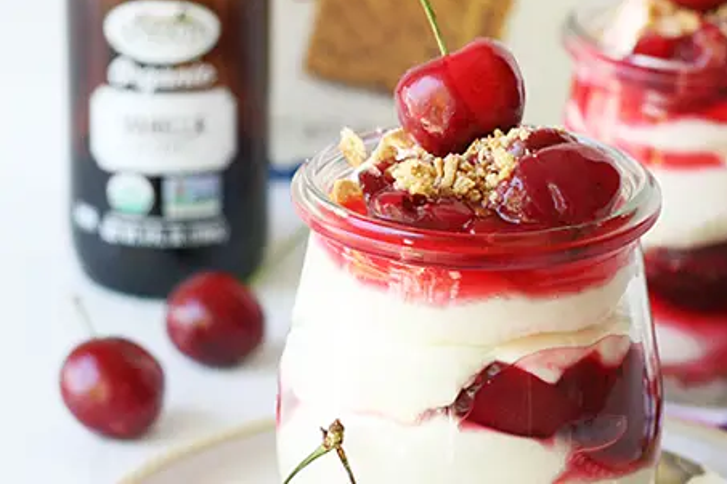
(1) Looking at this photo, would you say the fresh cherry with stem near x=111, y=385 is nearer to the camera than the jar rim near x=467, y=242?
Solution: No.
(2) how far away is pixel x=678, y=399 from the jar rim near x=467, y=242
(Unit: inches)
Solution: 5.6 inches.
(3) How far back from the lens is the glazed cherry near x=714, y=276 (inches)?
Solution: 19.9 inches.
